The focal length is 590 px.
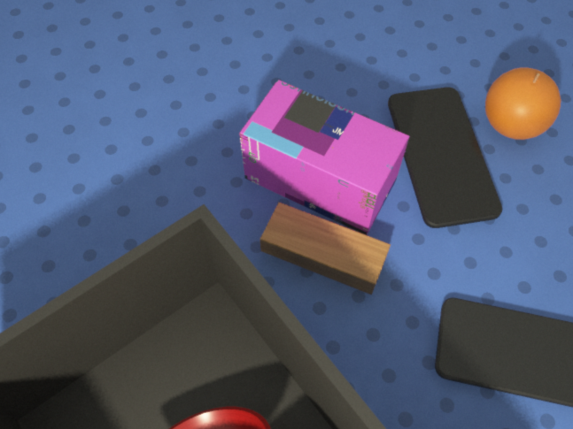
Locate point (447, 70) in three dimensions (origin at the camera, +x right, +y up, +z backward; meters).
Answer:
(0.172, 0.154, -0.625)

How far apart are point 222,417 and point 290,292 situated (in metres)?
0.124

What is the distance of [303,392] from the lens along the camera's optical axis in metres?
0.464

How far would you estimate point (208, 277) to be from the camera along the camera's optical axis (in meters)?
0.488

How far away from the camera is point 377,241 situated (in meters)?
0.501

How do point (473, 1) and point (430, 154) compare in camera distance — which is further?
point (473, 1)

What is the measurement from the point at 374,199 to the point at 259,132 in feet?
0.364

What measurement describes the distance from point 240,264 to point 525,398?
0.849 feet

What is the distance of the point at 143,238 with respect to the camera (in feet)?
1.744

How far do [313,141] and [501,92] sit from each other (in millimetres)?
193

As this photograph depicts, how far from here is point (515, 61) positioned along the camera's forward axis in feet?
2.069

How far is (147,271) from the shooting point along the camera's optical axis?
414mm

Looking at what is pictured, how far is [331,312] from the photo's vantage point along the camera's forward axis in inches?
19.60

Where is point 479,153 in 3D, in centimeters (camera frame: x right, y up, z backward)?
(18.6, 5.9, -56.4)

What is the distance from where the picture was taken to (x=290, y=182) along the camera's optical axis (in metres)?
0.522

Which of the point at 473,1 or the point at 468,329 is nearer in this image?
the point at 468,329

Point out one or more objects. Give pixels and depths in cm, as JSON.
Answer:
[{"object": "box", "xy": [321, 156], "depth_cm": 48.4}, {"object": "phone", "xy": [527, 355], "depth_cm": 47.1}, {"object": "block", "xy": [324, 248], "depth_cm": 49.8}]
